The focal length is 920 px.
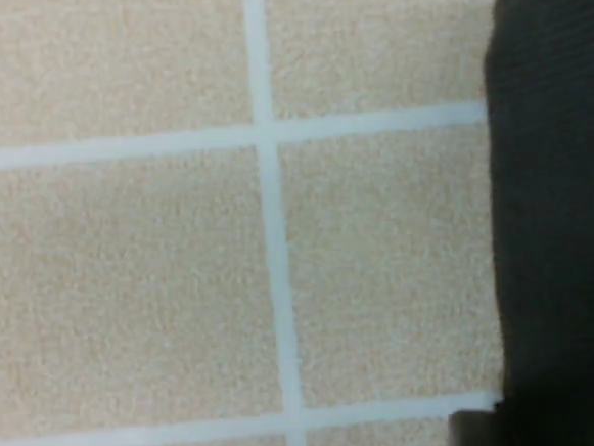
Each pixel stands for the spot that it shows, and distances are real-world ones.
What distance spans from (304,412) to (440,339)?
2.0 centimetres

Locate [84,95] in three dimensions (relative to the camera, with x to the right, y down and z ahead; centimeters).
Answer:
(-2.7, -1.6, 11.9)

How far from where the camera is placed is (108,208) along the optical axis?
12.0 centimetres

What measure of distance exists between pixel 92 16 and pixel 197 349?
44 mm

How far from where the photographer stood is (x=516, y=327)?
11.4 centimetres

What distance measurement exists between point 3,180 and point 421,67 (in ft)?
0.18

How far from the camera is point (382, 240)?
0.385 ft

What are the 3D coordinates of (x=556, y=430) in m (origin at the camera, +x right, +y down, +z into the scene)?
(0.032, 0.026, 0.113)

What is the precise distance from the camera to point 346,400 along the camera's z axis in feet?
0.39

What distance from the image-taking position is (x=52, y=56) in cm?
11.9

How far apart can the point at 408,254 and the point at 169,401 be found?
0.121ft

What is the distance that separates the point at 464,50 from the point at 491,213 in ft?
0.07

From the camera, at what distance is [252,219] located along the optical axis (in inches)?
4.67

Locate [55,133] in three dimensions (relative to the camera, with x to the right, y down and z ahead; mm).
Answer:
(-31, -11, 120)

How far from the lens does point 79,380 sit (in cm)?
12.2

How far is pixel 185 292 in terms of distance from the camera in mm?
120

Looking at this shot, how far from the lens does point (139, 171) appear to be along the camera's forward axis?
119mm

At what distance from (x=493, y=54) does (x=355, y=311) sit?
0.04 m
